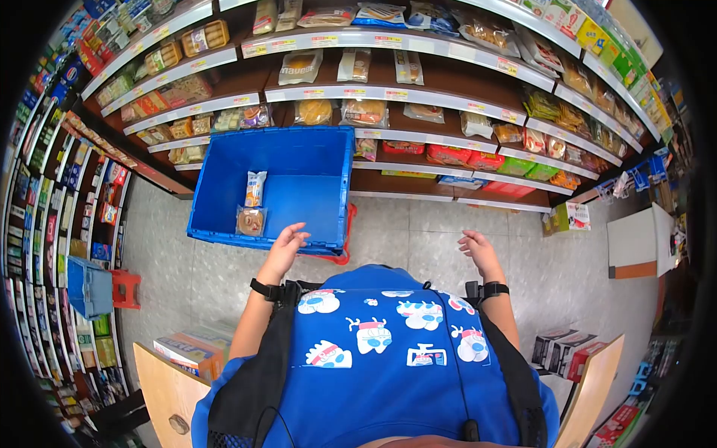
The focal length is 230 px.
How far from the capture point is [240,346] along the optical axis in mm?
375

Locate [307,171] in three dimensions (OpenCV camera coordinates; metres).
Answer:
(-0.238, -0.243, 1.038)

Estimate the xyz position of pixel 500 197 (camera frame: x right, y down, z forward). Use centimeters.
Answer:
(95.2, -17.3, 132.9)

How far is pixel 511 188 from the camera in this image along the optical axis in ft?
3.91

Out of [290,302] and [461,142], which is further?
[461,142]

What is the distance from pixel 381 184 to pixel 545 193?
119.6 cm

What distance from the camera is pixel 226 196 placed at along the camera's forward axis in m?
0.95

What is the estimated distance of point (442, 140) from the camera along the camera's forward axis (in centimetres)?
81.2

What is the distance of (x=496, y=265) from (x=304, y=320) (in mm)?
437

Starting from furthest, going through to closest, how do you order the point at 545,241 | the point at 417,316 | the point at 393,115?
the point at 545,241 > the point at 393,115 > the point at 417,316

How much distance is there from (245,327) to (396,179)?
116.5cm

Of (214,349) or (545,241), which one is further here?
(545,241)

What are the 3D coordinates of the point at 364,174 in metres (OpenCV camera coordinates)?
(0.035, -0.279, 1.290)

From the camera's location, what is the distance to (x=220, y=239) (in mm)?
667

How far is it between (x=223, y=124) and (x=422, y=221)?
123.7 centimetres

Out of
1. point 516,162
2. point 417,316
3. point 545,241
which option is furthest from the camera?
point 545,241

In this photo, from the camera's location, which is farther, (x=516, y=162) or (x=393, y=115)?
(x=516, y=162)

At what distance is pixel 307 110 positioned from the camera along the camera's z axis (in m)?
0.75

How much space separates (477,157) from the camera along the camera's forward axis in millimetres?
931

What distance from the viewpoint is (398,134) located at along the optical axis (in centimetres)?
82.1

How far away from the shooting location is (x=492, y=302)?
427 mm

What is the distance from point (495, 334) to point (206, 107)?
0.98 meters

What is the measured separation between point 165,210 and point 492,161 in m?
2.41
